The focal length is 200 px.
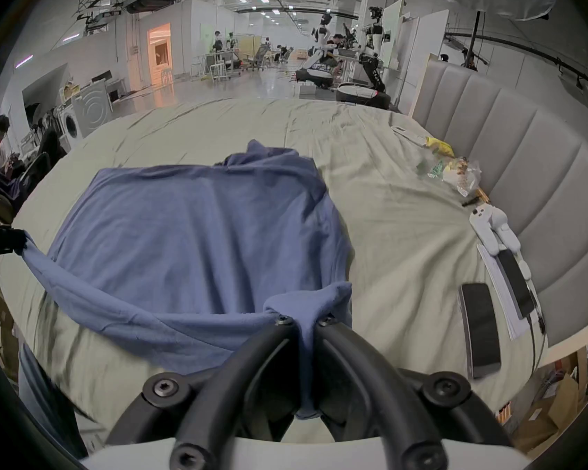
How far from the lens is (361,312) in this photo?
225mm

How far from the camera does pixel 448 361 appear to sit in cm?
17.3

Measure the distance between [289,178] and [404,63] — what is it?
11.637 feet

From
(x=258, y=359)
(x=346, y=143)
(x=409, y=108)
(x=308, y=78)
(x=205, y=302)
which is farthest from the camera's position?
(x=308, y=78)

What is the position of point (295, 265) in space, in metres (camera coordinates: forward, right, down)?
(0.251, 0.001, 0.039)

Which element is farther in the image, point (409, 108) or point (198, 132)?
point (409, 108)

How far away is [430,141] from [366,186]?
426mm

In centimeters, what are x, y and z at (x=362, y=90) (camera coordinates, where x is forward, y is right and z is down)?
(188.1, 81.9, -176.3)

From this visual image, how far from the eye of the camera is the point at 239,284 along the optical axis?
23.9 cm

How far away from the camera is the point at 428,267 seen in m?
0.261

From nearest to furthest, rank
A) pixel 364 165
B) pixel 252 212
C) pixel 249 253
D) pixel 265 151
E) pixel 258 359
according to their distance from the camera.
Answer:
pixel 258 359 → pixel 249 253 → pixel 252 212 → pixel 265 151 → pixel 364 165

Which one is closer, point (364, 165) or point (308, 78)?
point (364, 165)

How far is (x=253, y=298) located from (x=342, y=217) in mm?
190

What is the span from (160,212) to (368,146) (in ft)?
1.738

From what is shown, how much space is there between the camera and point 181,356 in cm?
16.7

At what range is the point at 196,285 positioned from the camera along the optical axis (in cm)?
23.6

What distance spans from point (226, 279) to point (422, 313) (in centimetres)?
26.7

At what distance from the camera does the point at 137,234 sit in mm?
274

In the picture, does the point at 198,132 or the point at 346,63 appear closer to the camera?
the point at 198,132

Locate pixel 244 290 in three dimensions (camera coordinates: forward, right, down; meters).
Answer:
(0.235, -0.062, 0.069)

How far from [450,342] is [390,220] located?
0.749ft

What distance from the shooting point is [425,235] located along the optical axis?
304 millimetres

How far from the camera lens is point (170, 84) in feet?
13.008
